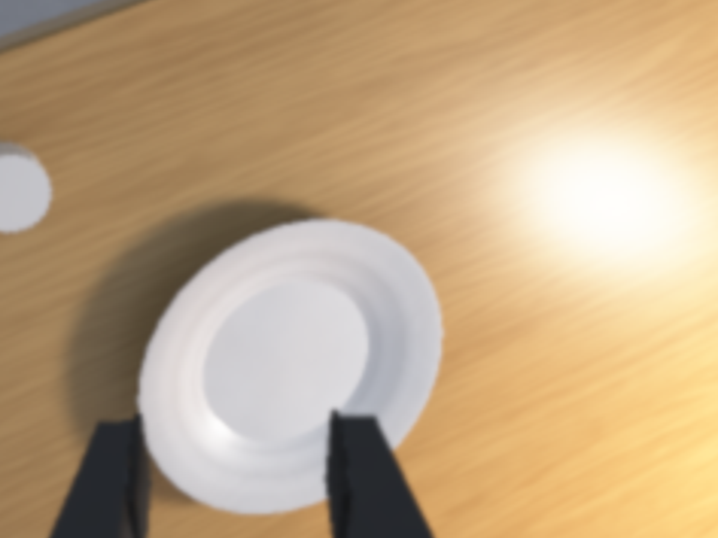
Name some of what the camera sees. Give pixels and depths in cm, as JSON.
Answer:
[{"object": "plate", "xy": [287, 363], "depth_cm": 43.8}, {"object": "cap", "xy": [7, 186], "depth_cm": 32.4}]

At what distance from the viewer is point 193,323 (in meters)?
0.395

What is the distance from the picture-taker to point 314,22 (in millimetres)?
384

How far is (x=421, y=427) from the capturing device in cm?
50.3

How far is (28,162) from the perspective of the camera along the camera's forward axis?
325 mm

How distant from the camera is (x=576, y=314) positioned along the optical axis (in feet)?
1.721
